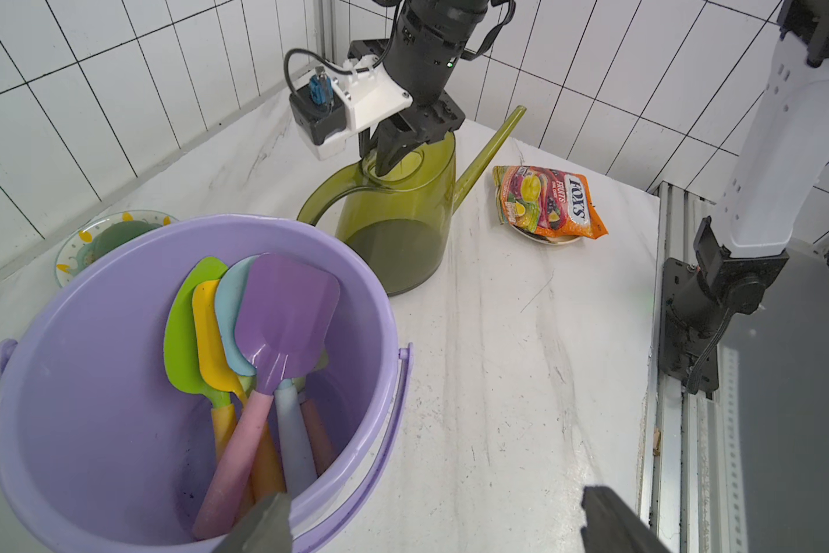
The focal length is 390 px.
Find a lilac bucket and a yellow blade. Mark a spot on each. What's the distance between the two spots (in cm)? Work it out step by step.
Lilac bucket: pixel (103, 443), depth ~ 23.8 cm
Yellow blade: pixel (215, 370), depth ~ 29.4 cm
Difference in the image plane ~ 5.0 cm
Depth difference = 29.4 - 23.8 = 5.6 cm
Total distance = sqrt(difference in the image plane**2 + depth difference**2) = sqrt(5.0**2 + 5.6**2) = 7.5 cm
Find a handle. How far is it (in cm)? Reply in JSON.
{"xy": [297, 457], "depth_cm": 29.4}
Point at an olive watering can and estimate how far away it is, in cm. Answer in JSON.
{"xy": [371, 229], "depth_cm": 38.6}
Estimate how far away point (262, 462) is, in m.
0.294
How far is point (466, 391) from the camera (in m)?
0.429
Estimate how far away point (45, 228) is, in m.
0.468
